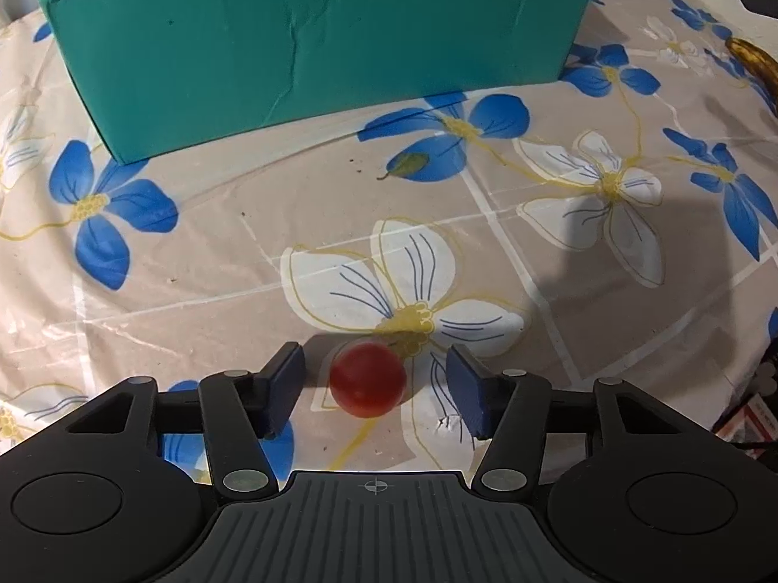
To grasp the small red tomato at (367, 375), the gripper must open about 27 mm.
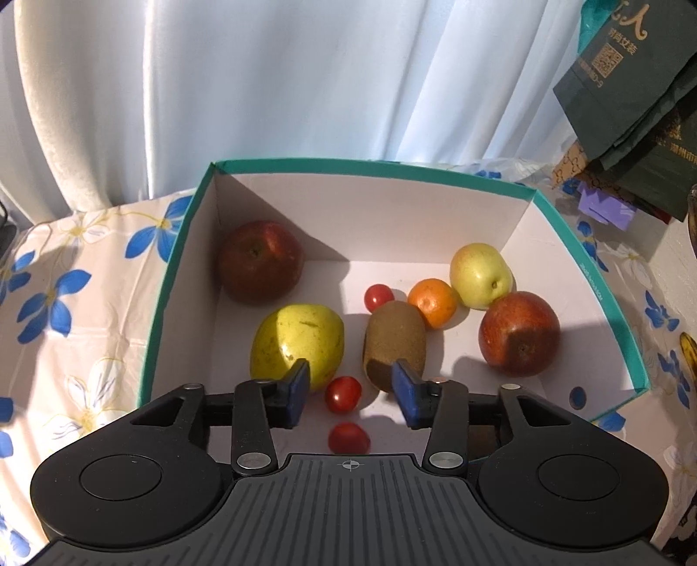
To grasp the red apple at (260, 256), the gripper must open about 67 mm.
